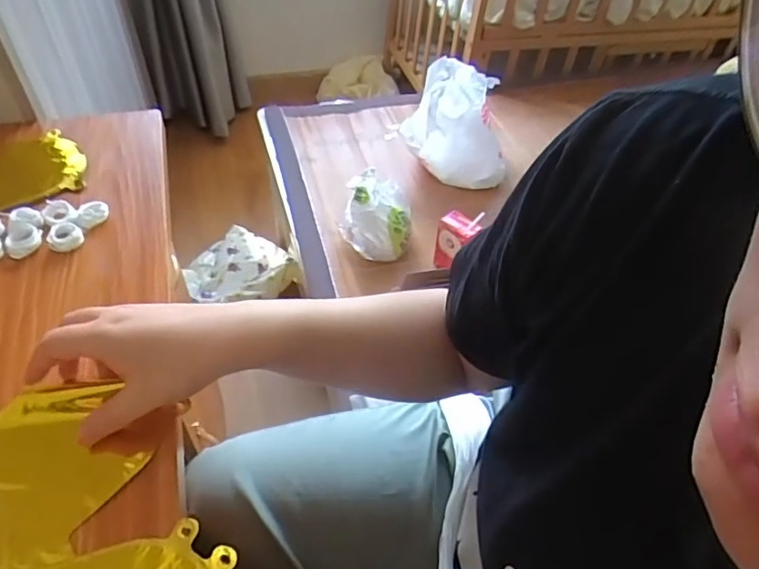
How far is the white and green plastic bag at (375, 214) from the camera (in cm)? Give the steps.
Opposite edges: (373, 167), (373, 261)
Physical size ~ 17.1 cm
Size in pixels = 261 - 167 = 94 px
Focal length ~ 540 px
Depth = focal length * physical size / size in pixels = 540 * 17.1 / 94 = 98.2 cm
